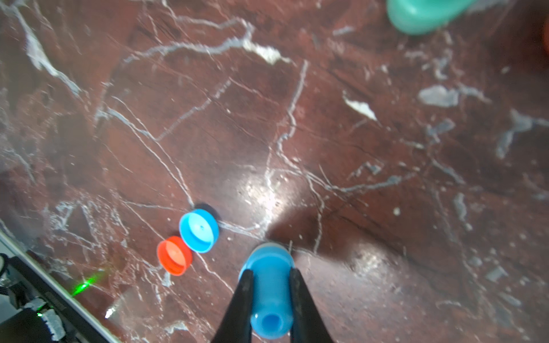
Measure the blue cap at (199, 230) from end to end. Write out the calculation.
True size ≈ 2.7 cm
Edge pixels: (190, 212), (209, 250)
Size in pixels = √((209 − 190)² + (250 − 212)²) = 42 px
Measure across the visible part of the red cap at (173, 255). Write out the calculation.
True size ≈ 2.7 cm
Edge pixels: (163, 241), (185, 270)
Size in pixels = √((185 − 163)² + (270 − 241)²) = 36 px
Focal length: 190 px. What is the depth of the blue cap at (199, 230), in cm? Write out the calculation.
Distance = focal length × true size / size in pixels = 190 × 2.7 / 42 = 12.2 cm
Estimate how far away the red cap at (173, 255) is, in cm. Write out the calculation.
Distance = focal length × true size / size in pixels = 190 × 2.7 / 36 = 14.2 cm
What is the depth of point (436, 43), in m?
0.072
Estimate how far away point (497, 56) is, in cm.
6.8
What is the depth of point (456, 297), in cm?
8.9
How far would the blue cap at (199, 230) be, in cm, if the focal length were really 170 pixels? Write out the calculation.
Distance = focal length × true size / size in pixels = 170 × 2.7 / 42 = 10.9 cm
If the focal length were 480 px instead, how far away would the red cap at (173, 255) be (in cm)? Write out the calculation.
Distance = focal length × true size / size in pixels = 480 × 2.7 / 36 = 36.0 cm
